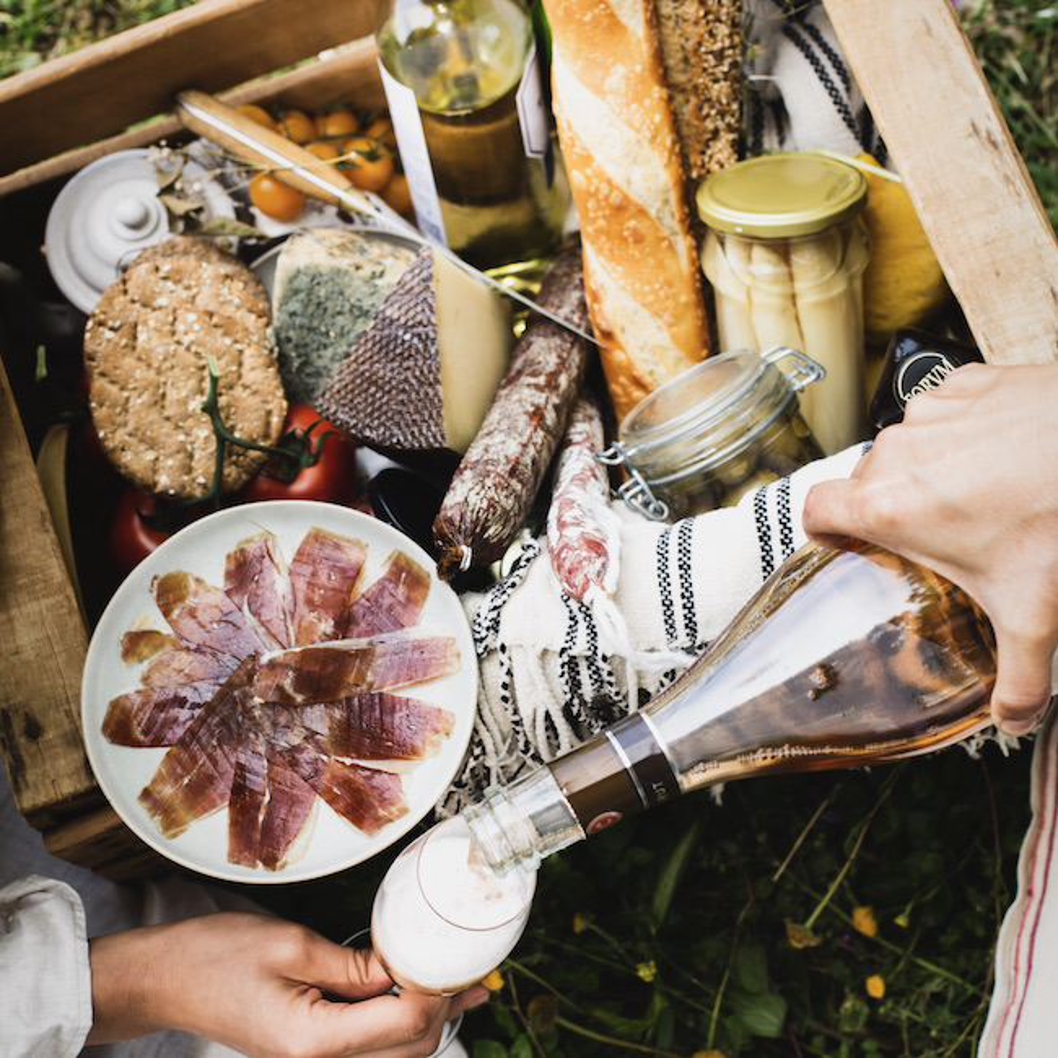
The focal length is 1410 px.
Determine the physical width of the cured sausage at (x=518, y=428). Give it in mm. 37 millimeters
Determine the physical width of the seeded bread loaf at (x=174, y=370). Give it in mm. 96 millimeters
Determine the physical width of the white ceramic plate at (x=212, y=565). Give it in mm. 182 millimeters
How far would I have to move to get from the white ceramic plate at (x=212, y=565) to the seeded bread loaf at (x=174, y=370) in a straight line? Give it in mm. 115 millimeters
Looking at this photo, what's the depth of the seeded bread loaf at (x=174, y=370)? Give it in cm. 71.8 centimeters
